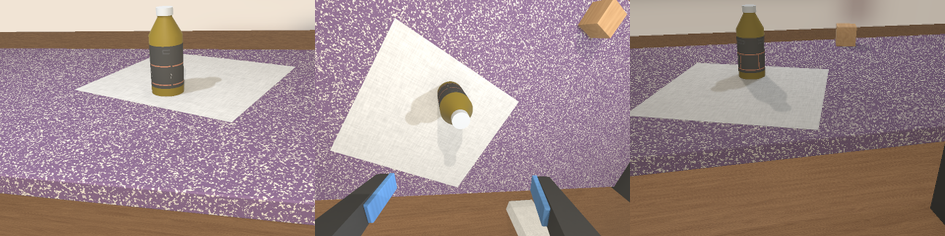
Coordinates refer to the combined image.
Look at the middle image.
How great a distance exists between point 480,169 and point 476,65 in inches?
12.29

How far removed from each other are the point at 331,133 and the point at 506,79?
418 millimetres

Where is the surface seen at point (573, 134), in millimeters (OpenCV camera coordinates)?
(347, 58, 572)

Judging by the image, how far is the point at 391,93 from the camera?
0.392 m

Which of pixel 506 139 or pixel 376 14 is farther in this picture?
pixel 506 139

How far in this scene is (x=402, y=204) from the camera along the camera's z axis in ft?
5.108

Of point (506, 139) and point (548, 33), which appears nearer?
point (548, 33)

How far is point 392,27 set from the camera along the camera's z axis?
344 mm

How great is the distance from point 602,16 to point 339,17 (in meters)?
0.524

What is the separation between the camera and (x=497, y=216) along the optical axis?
193.9 cm

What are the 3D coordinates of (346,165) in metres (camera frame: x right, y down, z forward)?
(-0.300, 0.114, 0.437)

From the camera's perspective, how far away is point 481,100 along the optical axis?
445 mm

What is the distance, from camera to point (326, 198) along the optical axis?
46.2 cm

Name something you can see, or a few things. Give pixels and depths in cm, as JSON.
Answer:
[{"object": "cube", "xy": [602, 18], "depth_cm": 36.6}, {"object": "bottle", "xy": [454, 105], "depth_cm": 29.9}]

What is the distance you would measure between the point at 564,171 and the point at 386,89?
0.648m

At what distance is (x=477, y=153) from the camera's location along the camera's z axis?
512 millimetres

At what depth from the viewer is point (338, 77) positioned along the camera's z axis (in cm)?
35.9
